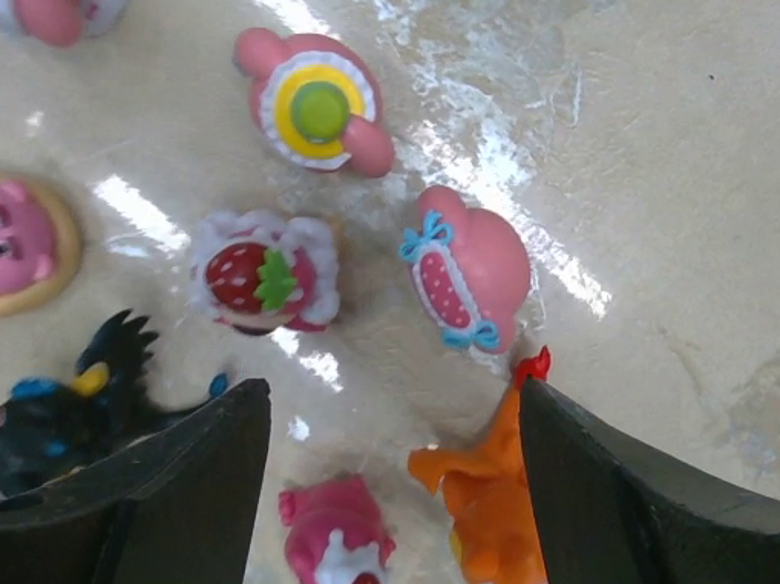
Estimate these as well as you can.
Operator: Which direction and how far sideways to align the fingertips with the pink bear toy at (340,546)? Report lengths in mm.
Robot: Left: 18 millimetres.
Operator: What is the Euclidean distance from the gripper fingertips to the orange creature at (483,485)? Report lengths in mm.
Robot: About 92 millimetres.
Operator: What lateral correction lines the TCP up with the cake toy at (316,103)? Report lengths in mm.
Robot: Left: 22 millimetres.
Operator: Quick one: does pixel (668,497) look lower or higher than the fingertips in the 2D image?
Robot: Lower.
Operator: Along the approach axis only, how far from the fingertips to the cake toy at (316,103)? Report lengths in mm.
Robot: About 73 millimetres.
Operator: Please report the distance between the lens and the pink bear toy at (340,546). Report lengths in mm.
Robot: About 203 millimetres.
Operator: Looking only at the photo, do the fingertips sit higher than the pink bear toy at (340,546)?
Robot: Yes.
